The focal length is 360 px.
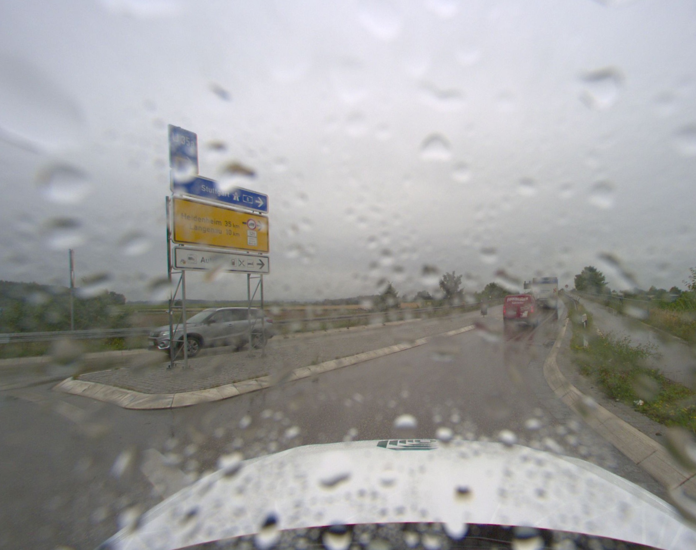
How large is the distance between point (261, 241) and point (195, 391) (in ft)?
15.3

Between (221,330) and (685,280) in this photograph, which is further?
(685,280)

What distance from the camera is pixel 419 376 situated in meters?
7.51

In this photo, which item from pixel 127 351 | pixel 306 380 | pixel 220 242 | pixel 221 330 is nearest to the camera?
pixel 306 380

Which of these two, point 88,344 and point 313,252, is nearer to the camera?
point 313,252

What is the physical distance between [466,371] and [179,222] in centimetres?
716

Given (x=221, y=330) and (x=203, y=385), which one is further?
(x=221, y=330)

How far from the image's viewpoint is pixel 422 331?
16914mm

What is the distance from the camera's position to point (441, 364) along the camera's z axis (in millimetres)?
8748

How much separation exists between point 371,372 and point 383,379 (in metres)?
0.86

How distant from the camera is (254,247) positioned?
9814mm

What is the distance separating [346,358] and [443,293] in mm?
40040

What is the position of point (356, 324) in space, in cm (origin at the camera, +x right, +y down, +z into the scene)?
(73, 339, 2473)

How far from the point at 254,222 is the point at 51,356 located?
9.52 m

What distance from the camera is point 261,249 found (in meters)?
10.0

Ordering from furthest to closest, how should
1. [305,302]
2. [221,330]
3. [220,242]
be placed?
1. [221,330]
2. [305,302]
3. [220,242]

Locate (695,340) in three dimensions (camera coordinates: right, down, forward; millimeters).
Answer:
(10775, 1972, 9629)

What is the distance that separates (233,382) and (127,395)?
5.30 ft

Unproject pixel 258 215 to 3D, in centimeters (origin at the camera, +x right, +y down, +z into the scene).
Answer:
(-223, -150, 1002)

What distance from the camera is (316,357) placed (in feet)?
29.5

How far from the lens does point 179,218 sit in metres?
8.60

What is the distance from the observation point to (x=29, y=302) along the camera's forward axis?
19.0 meters

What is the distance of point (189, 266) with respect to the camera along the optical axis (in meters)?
8.67
